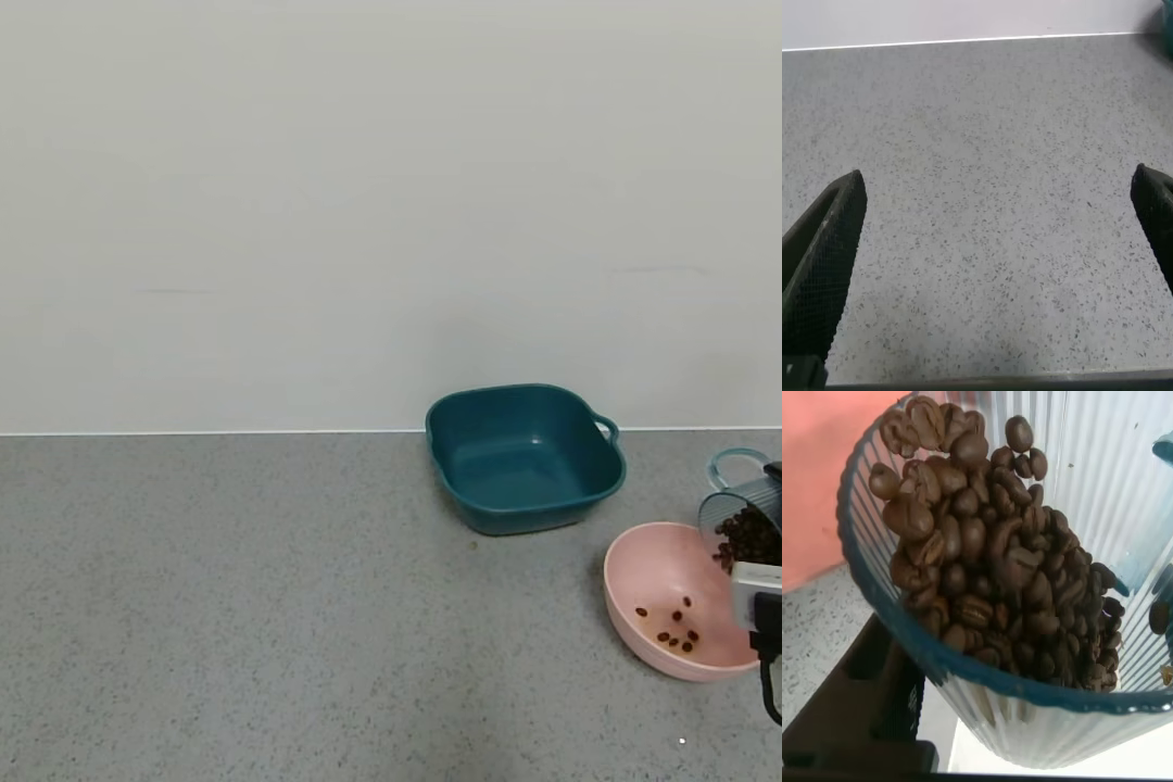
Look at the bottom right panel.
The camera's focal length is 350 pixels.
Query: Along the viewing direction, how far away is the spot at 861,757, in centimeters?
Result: 6.5 centimeters
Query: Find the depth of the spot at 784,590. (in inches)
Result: 3.6 inches
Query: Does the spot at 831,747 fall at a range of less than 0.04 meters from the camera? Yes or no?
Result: no
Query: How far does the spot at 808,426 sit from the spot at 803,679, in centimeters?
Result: 16.0 centimeters
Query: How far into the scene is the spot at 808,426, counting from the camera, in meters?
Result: 0.124 meters
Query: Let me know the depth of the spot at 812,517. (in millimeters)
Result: 111 millimeters
